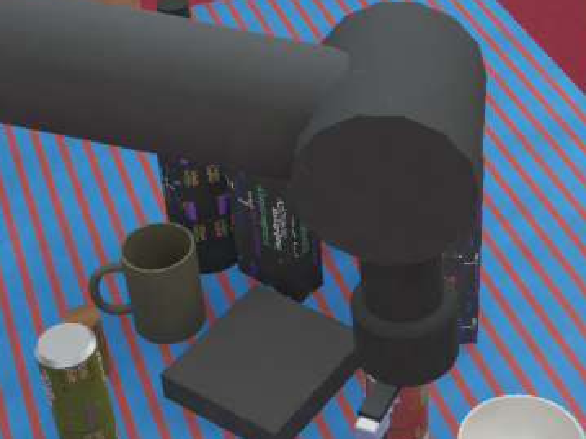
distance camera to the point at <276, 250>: 1.3 meters
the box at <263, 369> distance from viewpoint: 1.2 meters
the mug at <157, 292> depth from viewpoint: 1.2 meters
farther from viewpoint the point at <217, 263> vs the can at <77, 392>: The point at <217, 263>
